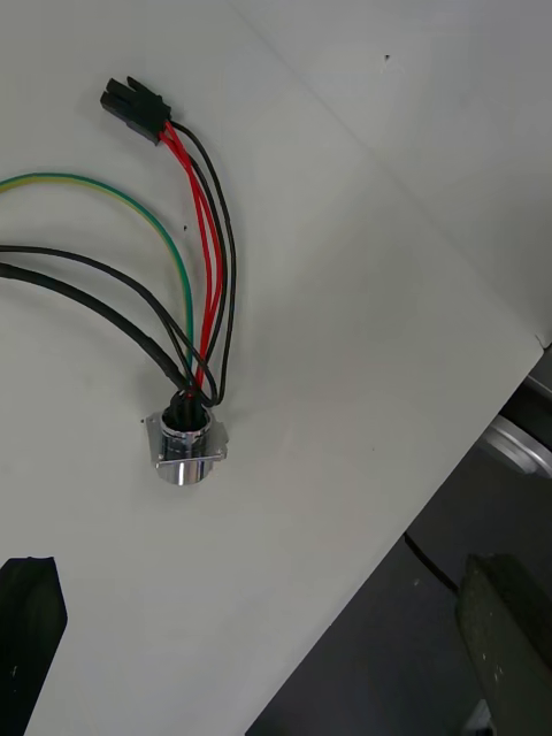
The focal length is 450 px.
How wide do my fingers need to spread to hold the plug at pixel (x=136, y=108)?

1.5 centimeters

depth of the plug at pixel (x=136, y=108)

16.9 centimeters

